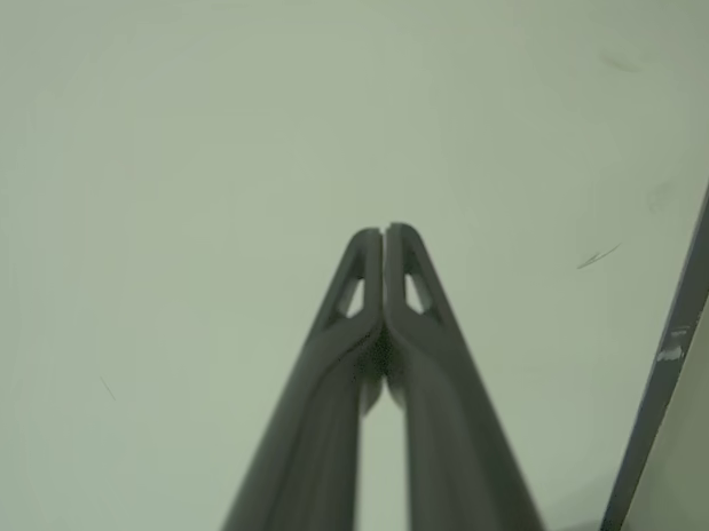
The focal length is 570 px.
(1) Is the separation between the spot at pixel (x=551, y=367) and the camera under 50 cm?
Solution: no
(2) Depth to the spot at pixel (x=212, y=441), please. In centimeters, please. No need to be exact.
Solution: 82 cm
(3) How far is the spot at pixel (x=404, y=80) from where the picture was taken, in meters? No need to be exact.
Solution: 0.52 m
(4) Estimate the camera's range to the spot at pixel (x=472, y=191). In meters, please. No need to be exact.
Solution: 0.61 m
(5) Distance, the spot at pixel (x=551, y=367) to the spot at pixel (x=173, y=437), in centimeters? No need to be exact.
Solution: 54 cm
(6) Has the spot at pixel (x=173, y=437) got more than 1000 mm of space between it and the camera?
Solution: no
